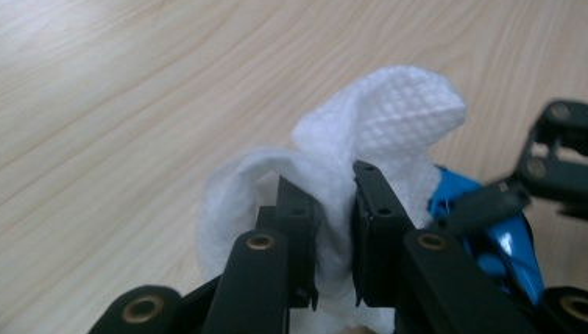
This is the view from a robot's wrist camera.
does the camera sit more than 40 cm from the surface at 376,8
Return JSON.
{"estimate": false}
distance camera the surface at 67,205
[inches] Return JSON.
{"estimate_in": 5.4}
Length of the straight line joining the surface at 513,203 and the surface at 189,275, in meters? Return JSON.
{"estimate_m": 0.123}
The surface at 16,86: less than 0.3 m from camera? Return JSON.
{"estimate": true}
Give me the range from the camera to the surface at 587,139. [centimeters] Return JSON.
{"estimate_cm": 12.3}
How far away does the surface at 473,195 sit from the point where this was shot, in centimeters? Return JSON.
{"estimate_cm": 12.4}
